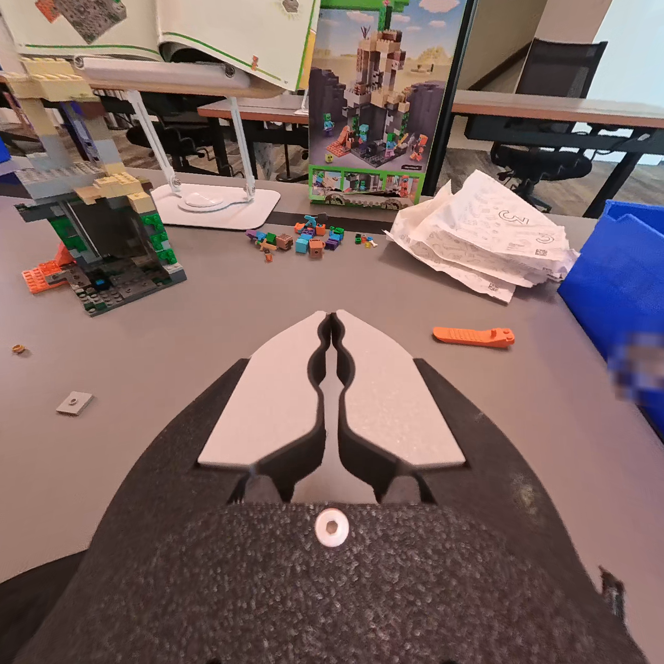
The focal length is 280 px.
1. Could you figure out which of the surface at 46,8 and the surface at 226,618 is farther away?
surface at 46,8
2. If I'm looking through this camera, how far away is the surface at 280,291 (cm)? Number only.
31.3
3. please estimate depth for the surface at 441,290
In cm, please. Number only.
32.4
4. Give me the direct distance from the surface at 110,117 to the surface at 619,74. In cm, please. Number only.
671.2
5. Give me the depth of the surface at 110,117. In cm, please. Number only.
424.0
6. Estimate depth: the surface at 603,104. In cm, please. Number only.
149.7
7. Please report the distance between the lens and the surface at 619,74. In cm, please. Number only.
313.4
